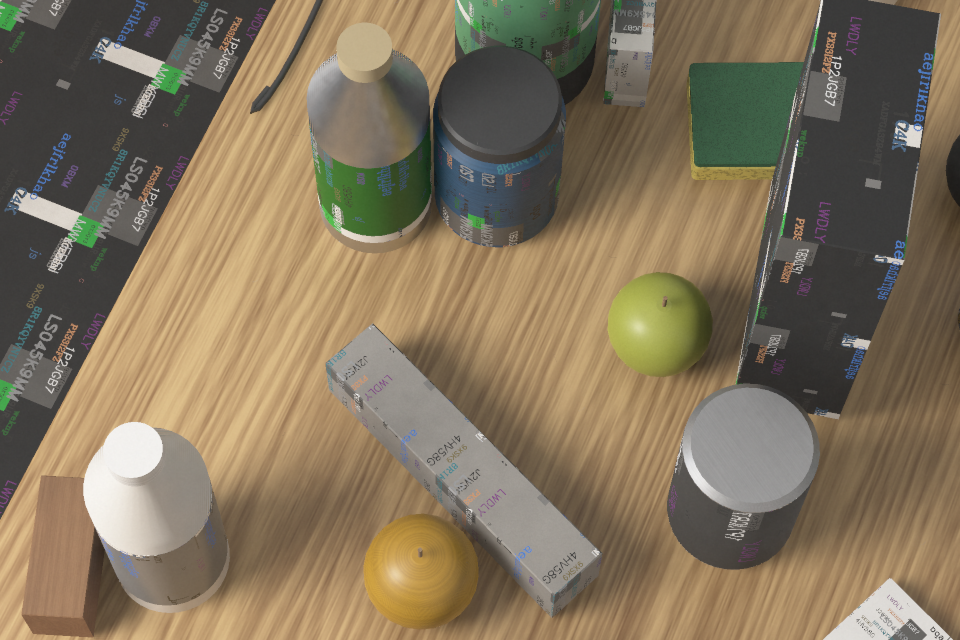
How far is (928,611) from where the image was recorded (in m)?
1.337

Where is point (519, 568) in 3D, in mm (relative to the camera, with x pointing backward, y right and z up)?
(-1314, 22, -139)

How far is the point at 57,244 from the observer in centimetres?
232.6

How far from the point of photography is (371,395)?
1340 millimetres

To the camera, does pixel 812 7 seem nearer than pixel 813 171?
No

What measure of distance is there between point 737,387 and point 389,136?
0.775 feet

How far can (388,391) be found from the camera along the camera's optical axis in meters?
1.341

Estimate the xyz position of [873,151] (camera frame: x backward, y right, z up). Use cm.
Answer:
(-120.1, 20.1, 8.6)

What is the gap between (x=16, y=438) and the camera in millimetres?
2244

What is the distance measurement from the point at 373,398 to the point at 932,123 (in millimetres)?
401

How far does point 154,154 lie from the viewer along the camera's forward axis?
2.367 metres

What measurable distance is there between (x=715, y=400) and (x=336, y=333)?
0.833 ft

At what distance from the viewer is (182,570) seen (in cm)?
127.1

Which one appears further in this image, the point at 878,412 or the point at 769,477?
the point at 878,412

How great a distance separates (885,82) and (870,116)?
0.86 inches

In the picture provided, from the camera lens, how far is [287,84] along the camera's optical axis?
1.469m

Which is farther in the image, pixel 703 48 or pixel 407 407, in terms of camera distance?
pixel 703 48

